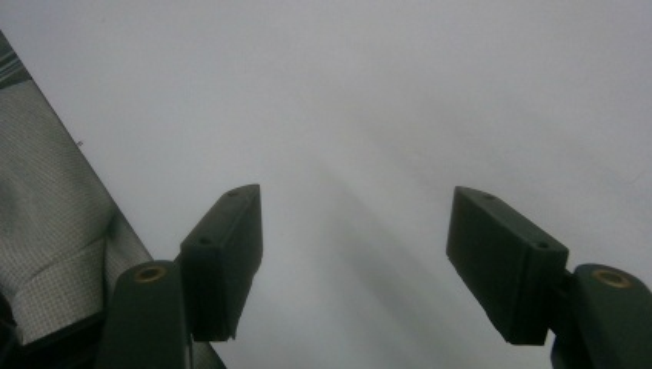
Relative to point (528, 249), point (425, 255) is further back by 3 inches.
The vector from point (89, 254) to point (425, 255) has a length of 8 inches.
Ranking point (383, 320) and point (89, 254) by depth, the farther comes out as point (89, 254).
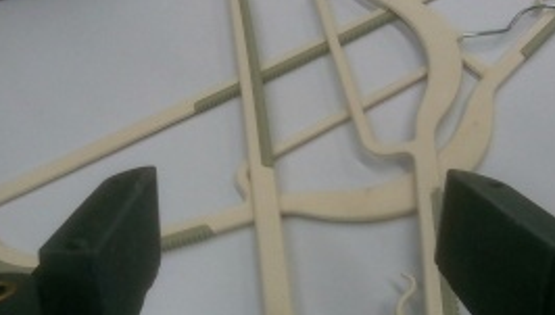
The vector from point (468, 11) to point (422, 307) has a length of 8 inches.
Ranking point (84, 86) and point (422, 307) by depth, the farther comes out as point (84, 86).
